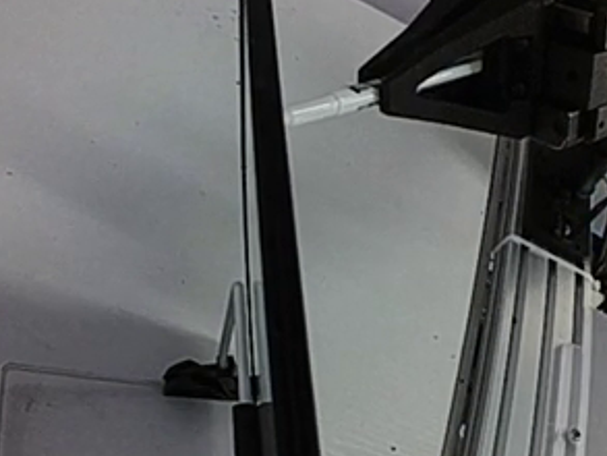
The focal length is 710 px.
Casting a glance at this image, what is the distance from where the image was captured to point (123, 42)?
22.83 inches

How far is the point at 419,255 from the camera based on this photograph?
1.807 feet

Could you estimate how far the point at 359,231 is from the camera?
545mm

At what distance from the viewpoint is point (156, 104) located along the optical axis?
0.548 m

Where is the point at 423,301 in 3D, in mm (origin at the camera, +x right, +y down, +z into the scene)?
(91, 55, 525)

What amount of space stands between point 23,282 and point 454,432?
0.301 meters

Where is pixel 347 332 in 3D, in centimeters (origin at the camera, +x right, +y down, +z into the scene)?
(3.0, 7.2, 48.3)

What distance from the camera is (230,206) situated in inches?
20.18

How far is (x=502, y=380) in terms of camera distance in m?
0.496

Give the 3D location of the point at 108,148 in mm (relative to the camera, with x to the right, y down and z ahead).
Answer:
(-143, -59, 504)

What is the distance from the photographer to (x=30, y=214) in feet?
1.466

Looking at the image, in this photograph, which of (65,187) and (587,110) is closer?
(587,110)

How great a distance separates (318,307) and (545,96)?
0.238 meters

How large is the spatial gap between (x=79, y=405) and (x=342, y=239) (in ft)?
0.776

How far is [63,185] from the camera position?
18.53 inches

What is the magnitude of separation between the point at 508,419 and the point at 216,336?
214mm

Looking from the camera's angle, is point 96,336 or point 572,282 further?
point 572,282

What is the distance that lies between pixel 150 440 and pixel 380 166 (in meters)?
0.313

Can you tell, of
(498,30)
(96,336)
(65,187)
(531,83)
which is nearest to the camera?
(498,30)

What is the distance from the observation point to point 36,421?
0.367m

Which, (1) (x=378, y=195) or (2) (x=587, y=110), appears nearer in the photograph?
(2) (x=587, y=110)

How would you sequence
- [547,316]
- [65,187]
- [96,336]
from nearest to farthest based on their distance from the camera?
[96,336] → [65,187] → [547,316]

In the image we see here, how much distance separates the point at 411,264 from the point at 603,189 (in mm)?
240
